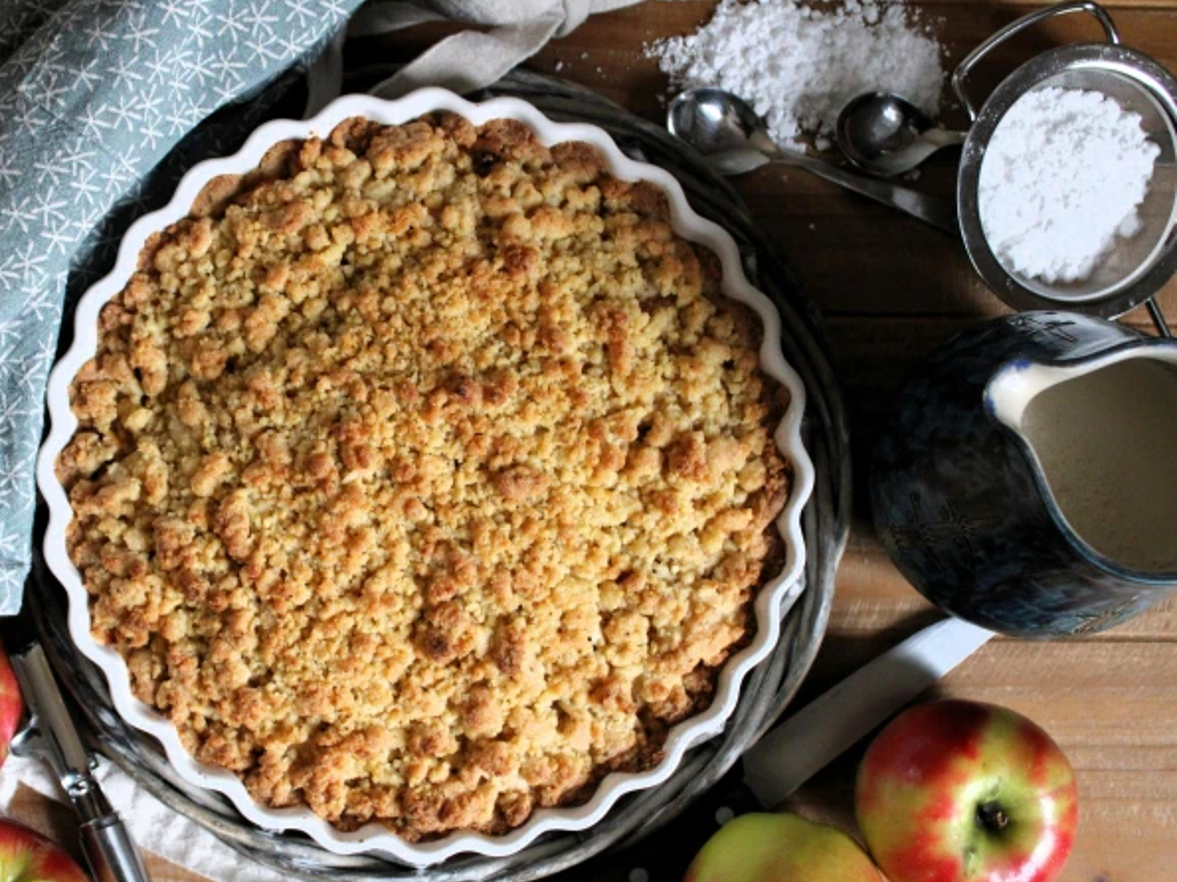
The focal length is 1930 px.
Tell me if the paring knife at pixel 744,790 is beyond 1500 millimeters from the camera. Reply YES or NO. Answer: NO
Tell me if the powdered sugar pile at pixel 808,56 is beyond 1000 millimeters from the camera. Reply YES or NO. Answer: NO
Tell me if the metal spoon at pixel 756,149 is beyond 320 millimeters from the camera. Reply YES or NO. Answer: YES
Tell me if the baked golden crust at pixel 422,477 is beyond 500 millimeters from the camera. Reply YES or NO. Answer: YES
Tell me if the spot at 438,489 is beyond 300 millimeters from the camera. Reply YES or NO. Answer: YES
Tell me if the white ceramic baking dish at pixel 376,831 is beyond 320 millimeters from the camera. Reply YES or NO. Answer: YES
